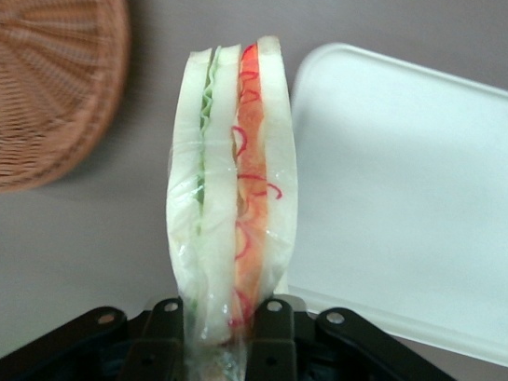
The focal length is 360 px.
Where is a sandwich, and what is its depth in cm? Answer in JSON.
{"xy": [232, 204], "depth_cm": 12.6}
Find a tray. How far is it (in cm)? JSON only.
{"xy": [426, 204], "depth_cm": 34.0}
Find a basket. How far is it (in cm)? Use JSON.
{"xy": [35, 56], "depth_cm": 31.6}
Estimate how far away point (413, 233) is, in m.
0.350
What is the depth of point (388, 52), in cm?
30.3
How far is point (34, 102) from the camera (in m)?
0.330
